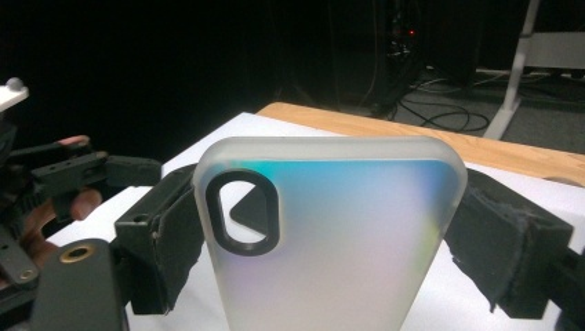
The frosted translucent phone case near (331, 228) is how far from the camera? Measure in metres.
Roughly 0.078 m
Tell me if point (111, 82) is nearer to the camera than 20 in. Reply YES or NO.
NO
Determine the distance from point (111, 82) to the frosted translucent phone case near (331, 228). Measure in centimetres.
Roughly 106.1 cm
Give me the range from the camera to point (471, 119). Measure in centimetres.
Roughly 154.8 cm
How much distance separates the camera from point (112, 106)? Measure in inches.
Roughly 37.3 in
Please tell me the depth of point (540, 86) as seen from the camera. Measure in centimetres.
Roughly 165.4 cm
